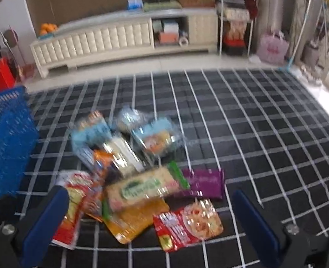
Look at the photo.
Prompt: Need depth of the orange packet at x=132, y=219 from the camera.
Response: It's about 9.8 inches away.

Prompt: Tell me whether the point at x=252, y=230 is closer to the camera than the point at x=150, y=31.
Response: Yes.

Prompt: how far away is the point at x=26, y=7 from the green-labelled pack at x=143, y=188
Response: Around 83.3 inches, point to point.

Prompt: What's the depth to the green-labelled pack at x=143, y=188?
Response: Approximately 10.7 inches.

